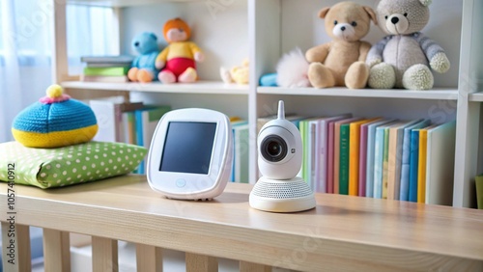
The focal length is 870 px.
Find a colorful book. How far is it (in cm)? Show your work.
Position in the image: (440, 164)
Edge pixels: (438, 204), (442, 123)
Span in the image = sqrt((442 - 438)^2 + (204 - 123)^2) = 81 px
Actual span ≈ 21.6 cm
Depth = focal length * actual span / span in the image = 870 * 21.6 / 81 = 232.0 cm
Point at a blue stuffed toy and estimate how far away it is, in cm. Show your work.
Position in the image: (144, 58)
Edge pixels: (141, 81), (148, 32)
Span in the image = sqrt((148 - 141)^2 + (81 - 32)^2) = 49 px
Actual span ≈ 16.5 cm
Depth = focal length * actual span / span in the image = 870 * 16.5 / 49 = 293.0 cm
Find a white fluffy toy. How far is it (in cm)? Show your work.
Position in the image: (293, 69)
Edge pixels: (291, 87), (295, 48)
Span in the image = sqrt((295 - 291)^2 + (87 - 48)^2) = 39 px
Actual span ≈ 11.0 cm
Depth = focal length * actual span / span in the image = 870 * 11.0 / 39 = 245.4 cm
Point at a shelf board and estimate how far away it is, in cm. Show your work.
Position in the image: (365, 93)
Edge pixels: (257, 91), (456, 95)
Span in the image = sqrt((456 - 257)^2 + (95 - 91)^2) = 199 px
Actual span ≈ 51.8 cm
Depth = focal length * actual span / span in the image = 870 * 51.8 / 199 = 226.5 cm
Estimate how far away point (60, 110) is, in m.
2.319
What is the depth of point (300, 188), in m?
2.018
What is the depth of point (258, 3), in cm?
251.9
